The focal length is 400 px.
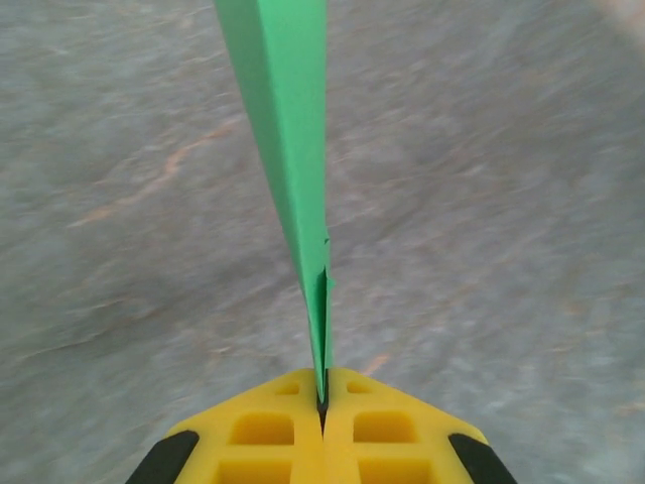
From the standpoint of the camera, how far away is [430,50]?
0.494 m

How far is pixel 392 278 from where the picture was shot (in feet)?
1.167

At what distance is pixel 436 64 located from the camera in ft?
1.592

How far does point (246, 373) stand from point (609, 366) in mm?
315

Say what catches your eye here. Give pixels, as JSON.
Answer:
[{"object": "paper", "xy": [287, 132]}]

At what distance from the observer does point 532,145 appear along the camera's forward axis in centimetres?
44.8

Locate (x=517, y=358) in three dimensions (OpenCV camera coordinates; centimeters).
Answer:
(17.2, 9.9, 33.9)

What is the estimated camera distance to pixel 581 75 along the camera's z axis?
1.683 feet

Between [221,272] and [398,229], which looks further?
[398,229]

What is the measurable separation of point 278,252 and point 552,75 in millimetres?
433

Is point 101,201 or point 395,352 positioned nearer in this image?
point 395,352

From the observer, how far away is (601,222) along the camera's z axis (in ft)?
1.357

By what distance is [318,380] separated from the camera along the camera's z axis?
0.074 m

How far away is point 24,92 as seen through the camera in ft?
1.279

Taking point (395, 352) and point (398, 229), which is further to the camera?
point (398, 229)

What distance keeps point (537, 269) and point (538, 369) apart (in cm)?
9.5

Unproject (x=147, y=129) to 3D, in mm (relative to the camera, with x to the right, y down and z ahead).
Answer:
(-168, -112, 390)

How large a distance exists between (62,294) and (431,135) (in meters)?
0.385
